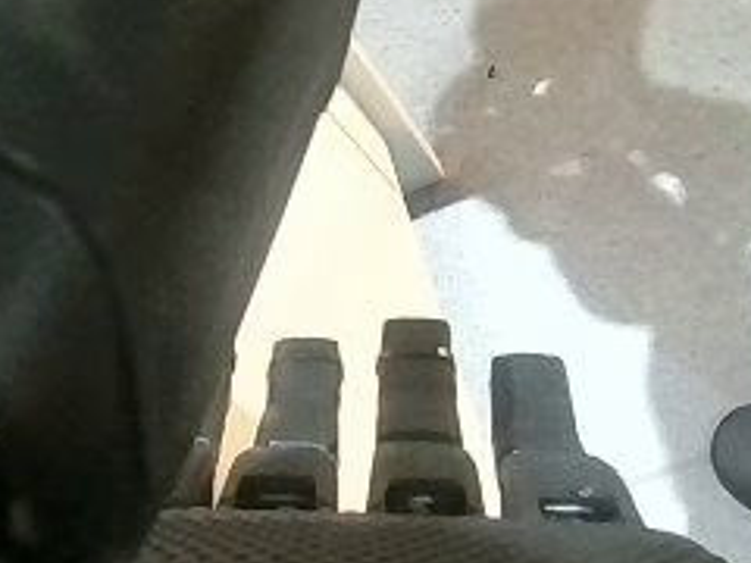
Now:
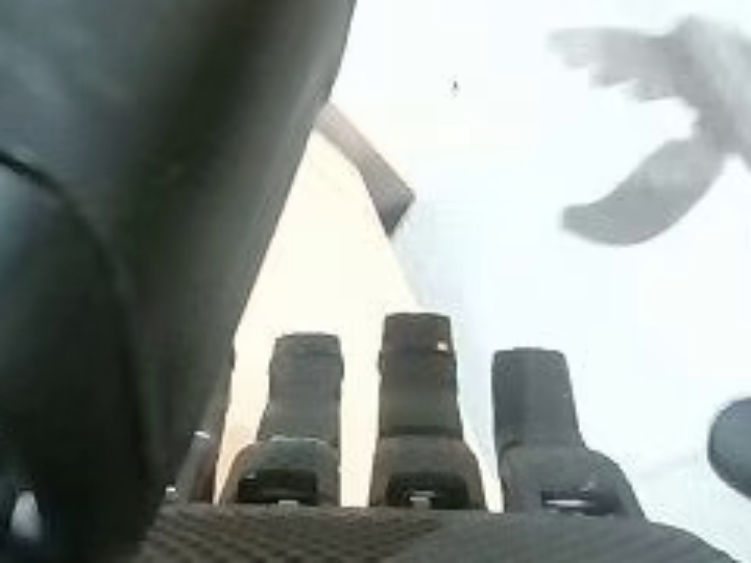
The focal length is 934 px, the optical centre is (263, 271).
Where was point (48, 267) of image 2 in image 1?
on the gripper
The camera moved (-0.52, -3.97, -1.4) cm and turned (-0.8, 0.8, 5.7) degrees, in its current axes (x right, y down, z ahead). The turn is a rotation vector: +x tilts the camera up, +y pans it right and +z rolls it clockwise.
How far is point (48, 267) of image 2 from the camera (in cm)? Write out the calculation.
Same point in image 1: it moves with the camera, so can't triangulate
Depth ≈ 4.8 cm
